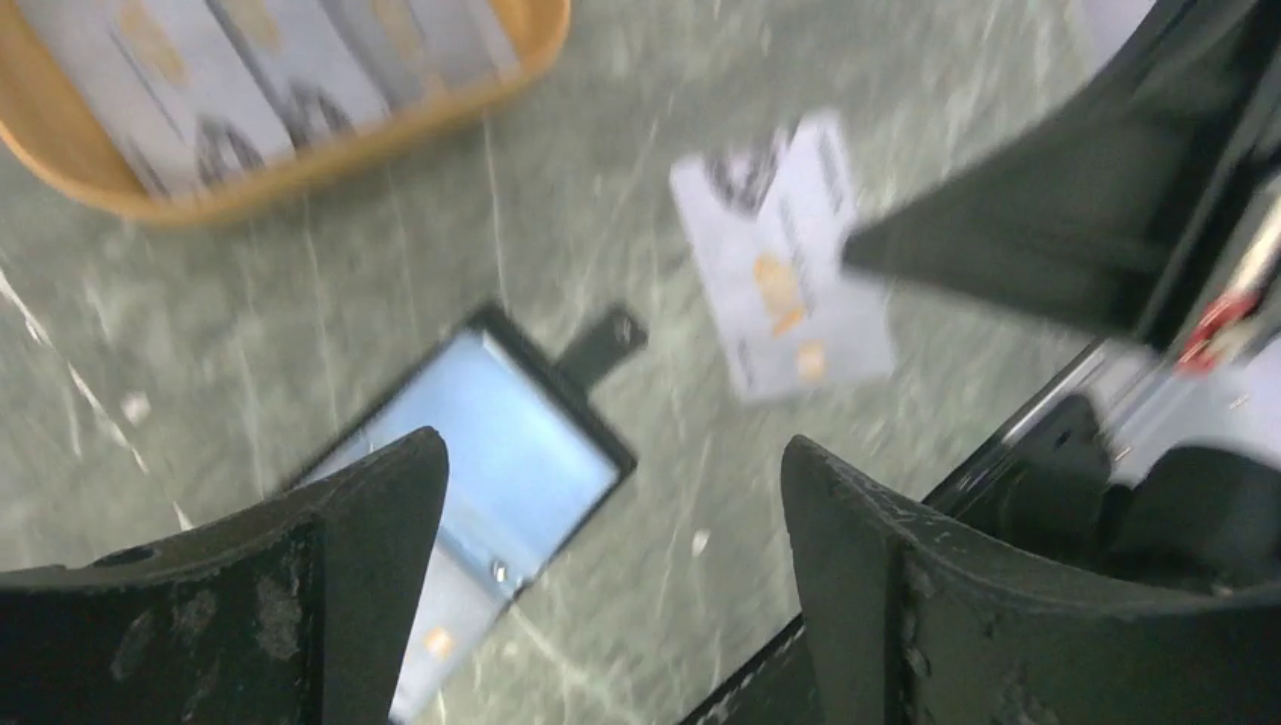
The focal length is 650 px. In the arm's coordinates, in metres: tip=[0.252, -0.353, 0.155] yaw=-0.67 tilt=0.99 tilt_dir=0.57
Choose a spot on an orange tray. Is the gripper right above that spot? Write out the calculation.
Orange tray: at (50, 132)
Where the gripper would land: (479, 415)
Gap right in the image ≈ -0.140 m
Gap up in the image ≈ 0.091 m
Image right, in the arm's axes = (cos(yaw), sin(yaw)) = (cos(-0.67), sin(-0.67)) = (0.784, -0.621)
Image up, in the arm's axes = (-sin(yaw), cos(yaw)) = (0.621, 0.784)
Move = gap right × image right + gap up × image up = -0.140 × (0.784, -0.621) + 0.091 × (0.621, 0.784) = (-0.053, 0.158) m
Target = tip + move = (0.252, -0.353) + (-0.053, 0.158) = (0.199, -0.195) m
Length of the move = √((-0.053)² + 0.158²) = 0.167 m
Lined up (within 0.02 m)? 0.167 ≥ 0.02, so no
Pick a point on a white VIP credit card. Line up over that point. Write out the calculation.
White VIP credit card: at (766, 197)
Where the gripper would land: (479, 415)
Gap right in the image ≈ 0.064 m
Gap up in the image ≈ 0.072 m
Image right, in the arm's axes = (cos(yaw), sin(yaw)) = (cos(-0.67), sin(-0.67)) = (0.784, -0.621)
Image up, in the arm's axes = (-sin(yaw), cos(yaw)) = (0.621, 0.784)
Move = gap right × image right + gap up × image up = 0.064 × (0.784, -0.621) + 0.072 × (0.621, 0.784) = (0.095, 0.017) m
Target = tip + move = (0.252, -0.353) + (0.095, 0.017) = (0.347, -0.336) m
Length of the move = √(0.095² + 0.017²) = 0.097 m
Lined up before the move (within 0.02 m)? 0.097 ≥ 0.02, so no
